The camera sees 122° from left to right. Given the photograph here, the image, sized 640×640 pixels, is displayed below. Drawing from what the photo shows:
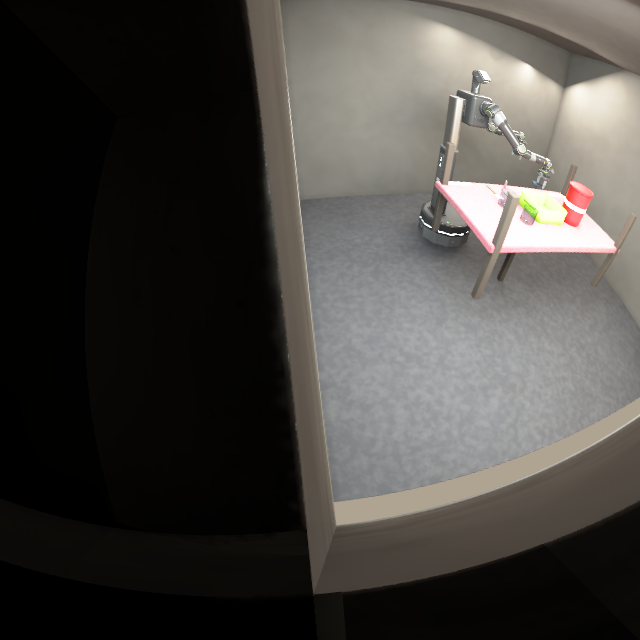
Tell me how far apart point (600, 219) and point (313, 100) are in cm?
341.5

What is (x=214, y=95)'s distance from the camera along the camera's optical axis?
0.220 metres

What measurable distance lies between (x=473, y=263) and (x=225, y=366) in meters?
2.731

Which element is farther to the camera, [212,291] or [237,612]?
[212,291]

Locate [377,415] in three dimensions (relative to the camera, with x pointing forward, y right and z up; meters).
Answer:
(1.656, 0.333, -0.554)

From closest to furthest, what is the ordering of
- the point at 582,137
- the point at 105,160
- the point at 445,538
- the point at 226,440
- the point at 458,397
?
1. the point at 445,538
2. the point at 105,160
3. the point at 226,440
4. the point at 458,397
5. the point at 582,137

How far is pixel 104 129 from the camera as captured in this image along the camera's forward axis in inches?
3.03

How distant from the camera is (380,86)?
90.04 inches

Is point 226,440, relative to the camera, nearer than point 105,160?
No

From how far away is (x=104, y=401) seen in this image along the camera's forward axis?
0.258 ft

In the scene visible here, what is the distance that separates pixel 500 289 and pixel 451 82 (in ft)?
7.266

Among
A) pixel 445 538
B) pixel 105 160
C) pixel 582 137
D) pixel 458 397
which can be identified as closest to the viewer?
pixel 445 538

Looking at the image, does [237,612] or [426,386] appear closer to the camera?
[237,612]

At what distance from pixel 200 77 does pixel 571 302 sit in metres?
3.119

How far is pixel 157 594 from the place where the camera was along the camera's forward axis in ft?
0.222

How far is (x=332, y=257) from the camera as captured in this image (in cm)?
256.4

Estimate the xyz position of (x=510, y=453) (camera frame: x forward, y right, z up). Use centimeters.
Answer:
(140.7, 113.2, -79.4)

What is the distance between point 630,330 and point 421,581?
343.7 centimetres

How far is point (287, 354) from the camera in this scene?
737 mm

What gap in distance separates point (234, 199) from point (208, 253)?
0.418ft

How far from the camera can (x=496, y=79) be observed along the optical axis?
210.9 cm

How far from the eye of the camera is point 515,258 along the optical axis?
8.192ft

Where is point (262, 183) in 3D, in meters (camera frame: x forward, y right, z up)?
(0.557, -0.117, 0.277)
